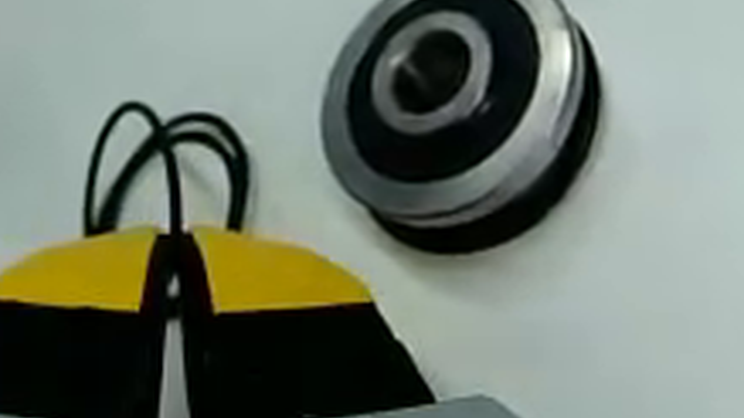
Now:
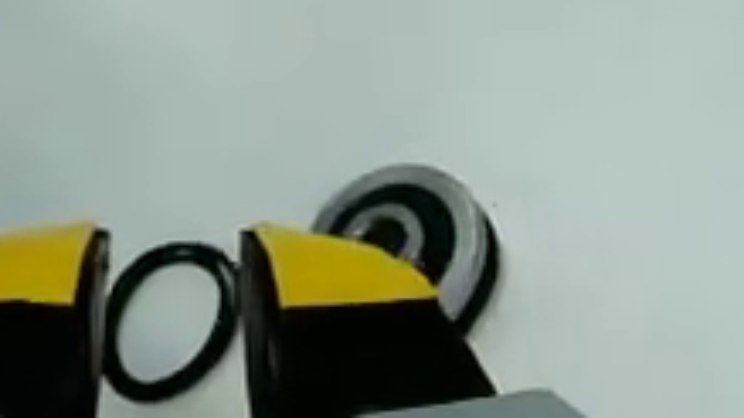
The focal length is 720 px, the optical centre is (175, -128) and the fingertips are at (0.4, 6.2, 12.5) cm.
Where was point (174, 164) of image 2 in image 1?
[185, 58]
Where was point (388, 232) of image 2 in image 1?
[442, 53]
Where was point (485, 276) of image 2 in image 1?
[584, 110]
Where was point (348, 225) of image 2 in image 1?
[385, 50]
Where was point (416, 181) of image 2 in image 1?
out of view
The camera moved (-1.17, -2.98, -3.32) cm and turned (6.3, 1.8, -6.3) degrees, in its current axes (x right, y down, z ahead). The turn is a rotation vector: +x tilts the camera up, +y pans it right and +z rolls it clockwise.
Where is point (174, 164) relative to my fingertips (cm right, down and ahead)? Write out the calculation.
In image 1: (185, 58)
Lens distortion: too large to triangulate
Depth by eye ≈ 21.6 cm
Right of the camera ≈ 0.0 cm
Down from the camera ≈ 9.3 cm
Offset = (right, down, depth) - fingertips = (0.0, 9.3, 21.6) - (0.4, 6.2, 12.5) = (-0.4, 3.1, 9.1) cm
If I closed now, would that point be between the fingertips? no
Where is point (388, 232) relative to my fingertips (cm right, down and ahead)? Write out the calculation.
In image 1: (442, 53)
Lens distortion: too large to triangulate
Depth by eye ≈ 13.1 cm
Right of the camera ≈ 4.4 cm
Down from the camera ≈ 7.4 cm
Offset = (right, down, depth) - fingertips = (4.4, 7.4, 13.1) - (0.4, 6.2, 12.5) = (4.0, 1.2, 0.6) cm
If I closed now, would that point be between the fingertips? maybe
